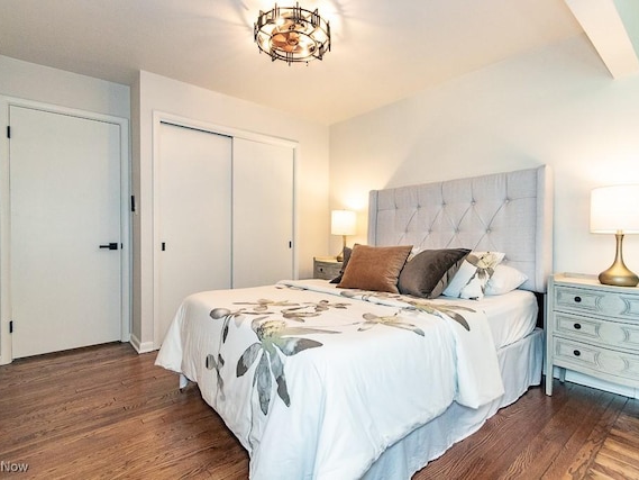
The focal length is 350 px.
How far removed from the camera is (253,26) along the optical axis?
2.25 m

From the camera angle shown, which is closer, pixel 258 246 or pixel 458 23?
pixel 458 23

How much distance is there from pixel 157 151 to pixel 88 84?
2.73 feet

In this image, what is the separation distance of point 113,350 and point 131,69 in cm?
235

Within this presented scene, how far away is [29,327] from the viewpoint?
2871mm

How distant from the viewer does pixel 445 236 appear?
2.89 metres

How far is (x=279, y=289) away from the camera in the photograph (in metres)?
2.47

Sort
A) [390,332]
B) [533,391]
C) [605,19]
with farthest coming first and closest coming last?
[533,391] → [605,19] → [390,332]

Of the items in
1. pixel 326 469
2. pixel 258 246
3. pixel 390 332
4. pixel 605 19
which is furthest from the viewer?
pixel 258 246

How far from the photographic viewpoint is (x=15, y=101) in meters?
2.75

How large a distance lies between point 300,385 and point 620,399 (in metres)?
2.11

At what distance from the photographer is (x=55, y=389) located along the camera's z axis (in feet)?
7.44

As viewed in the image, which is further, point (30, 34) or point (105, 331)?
point (105, 331)

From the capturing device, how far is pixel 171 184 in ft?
10.4

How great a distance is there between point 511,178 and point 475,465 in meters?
1.89

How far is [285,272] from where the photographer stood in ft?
13.1

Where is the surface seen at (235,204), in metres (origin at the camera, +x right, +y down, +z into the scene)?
(-0.86, -0.37, 3.59)

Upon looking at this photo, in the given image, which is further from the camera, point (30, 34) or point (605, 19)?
point (30, 34)

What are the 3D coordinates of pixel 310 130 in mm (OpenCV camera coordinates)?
(-104, -1286, 4151)

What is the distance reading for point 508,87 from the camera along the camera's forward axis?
2666 mm

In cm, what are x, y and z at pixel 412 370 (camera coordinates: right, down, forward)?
(37, 51, 137)

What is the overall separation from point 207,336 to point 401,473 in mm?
1090

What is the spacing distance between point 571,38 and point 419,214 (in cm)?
158
